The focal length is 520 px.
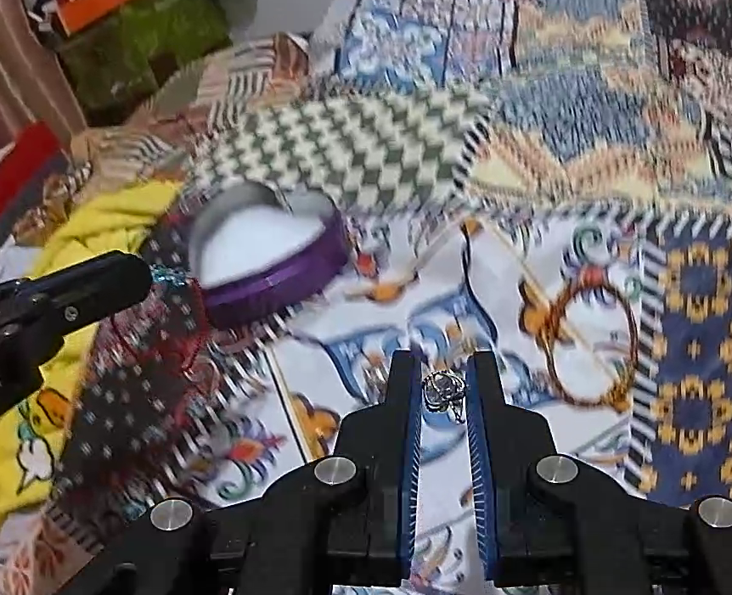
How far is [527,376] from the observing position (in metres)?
0.245

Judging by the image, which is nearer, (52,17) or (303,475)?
(303,475)

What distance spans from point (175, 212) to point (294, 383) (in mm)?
200

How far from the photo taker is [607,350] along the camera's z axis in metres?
0.236

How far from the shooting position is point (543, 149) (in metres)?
0.312

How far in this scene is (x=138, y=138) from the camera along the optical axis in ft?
2.941

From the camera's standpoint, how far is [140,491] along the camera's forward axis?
0.234 metres

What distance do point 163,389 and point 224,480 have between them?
75 mm

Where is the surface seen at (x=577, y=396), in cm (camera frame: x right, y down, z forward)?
(9.6, 4.8, 22.7)

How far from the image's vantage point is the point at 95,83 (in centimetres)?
148.6

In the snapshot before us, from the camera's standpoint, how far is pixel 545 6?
57.8 cm

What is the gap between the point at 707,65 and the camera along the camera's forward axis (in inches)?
18.74

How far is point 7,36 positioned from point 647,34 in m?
1.840

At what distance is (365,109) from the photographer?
0.394 m

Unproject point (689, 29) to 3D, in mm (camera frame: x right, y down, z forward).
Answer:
(395, -327, 496)

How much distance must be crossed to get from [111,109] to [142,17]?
383 mm

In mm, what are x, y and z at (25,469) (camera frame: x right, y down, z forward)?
(-317, 165, 391)

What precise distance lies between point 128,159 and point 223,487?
0.785 meters

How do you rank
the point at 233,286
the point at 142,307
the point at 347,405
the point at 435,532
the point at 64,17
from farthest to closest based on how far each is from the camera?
the point at 64,17, the point at 142,307, the point at 233,286, the point at 347,405, the point at 435,532

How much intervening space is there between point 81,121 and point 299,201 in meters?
1.689

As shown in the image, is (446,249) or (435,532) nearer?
(435,532)

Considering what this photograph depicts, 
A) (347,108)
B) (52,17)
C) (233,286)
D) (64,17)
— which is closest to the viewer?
(233,286)

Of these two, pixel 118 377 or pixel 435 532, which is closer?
pixel 435 532
